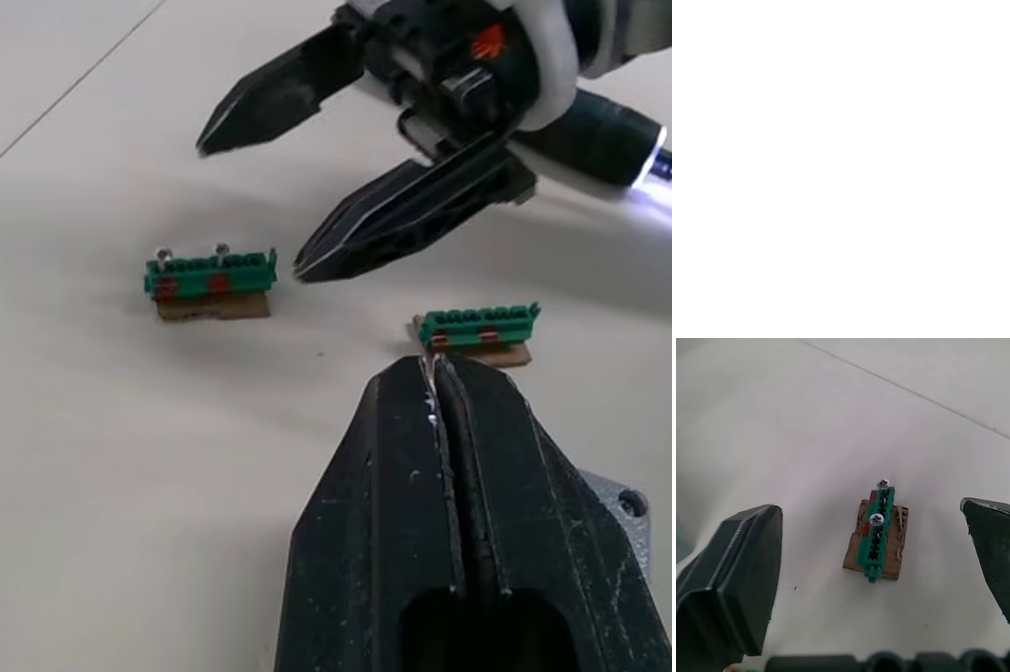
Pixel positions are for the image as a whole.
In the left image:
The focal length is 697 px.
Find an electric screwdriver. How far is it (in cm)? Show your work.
Position in the image: (608, 155)
Opposite edges: (634, 183), (659, 123)
Span in pixels = √((659 - 634)² + (183 - 123)²) = 65 px
Physical span ≈ 3.2 cm
Depth = focal length · physical span / span in pixels = 697 · 3.2 / 65 = 34.3 cm
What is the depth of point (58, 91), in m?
0.350
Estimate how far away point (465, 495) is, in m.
0.067
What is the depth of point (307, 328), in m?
0.270
